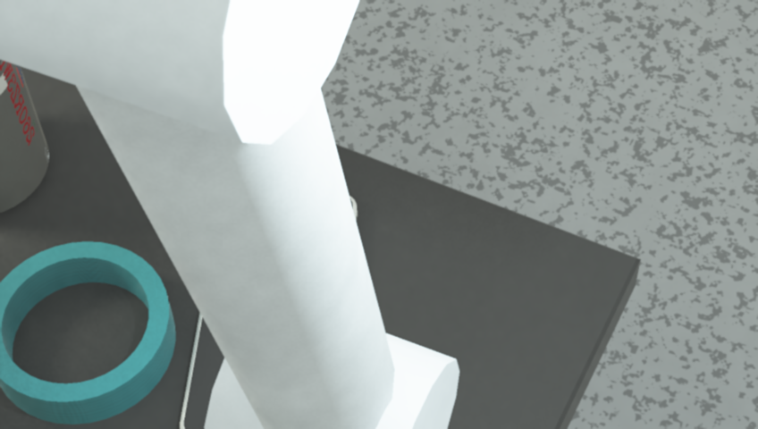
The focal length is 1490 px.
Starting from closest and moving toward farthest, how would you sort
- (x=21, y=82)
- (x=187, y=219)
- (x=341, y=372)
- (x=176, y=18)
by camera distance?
(x=176, y=18) < (x=187, y=219) < (x=341, y=372) < (x=21, y=82)

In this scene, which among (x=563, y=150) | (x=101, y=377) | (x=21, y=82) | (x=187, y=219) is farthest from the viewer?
(x=563, y=150)

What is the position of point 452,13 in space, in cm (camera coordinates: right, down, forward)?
(9.2, -24.9, 184.9)

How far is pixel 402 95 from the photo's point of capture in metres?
1.77

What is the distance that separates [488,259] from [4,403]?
265 mm

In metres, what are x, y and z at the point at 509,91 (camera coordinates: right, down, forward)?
(0.156, -0.146, 1.773)

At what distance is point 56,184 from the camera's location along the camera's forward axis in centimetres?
84.6

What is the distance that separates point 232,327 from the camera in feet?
1.36

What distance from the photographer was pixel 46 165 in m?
0.84

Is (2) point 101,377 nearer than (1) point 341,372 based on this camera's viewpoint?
No

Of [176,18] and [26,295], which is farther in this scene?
[26,295]

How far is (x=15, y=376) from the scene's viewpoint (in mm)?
746

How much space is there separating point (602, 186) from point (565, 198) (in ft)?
0.15

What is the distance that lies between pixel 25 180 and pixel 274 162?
518mm

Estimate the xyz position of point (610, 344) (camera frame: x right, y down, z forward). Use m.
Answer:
(0.244, 0.137, 1.567)

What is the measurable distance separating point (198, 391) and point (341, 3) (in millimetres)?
479

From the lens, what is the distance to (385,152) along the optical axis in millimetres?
1726

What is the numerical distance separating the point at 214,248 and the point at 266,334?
2.25 inches

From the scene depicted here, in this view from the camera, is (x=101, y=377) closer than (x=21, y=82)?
Yes

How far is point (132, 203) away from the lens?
0.84 meters

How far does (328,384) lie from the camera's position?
45.7 centimetres

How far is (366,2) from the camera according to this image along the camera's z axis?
6.120 ft
